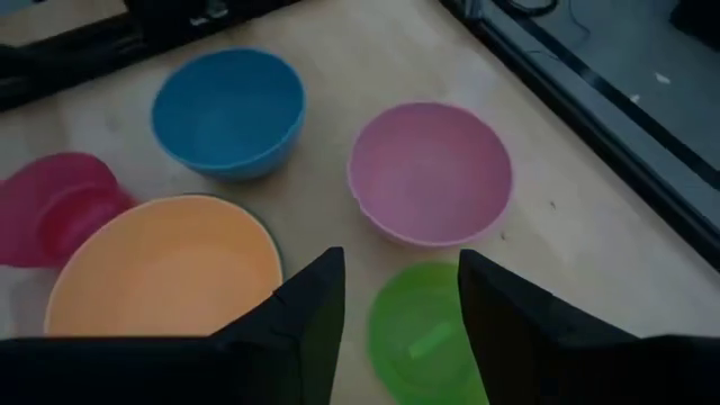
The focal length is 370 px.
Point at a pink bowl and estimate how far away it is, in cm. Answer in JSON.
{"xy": [429, 168], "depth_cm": 40.1}
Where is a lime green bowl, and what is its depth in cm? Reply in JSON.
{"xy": [419, 344], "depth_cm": 33.3}
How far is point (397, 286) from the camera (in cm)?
35.4
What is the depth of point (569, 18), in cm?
167.7
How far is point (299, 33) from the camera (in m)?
0.514
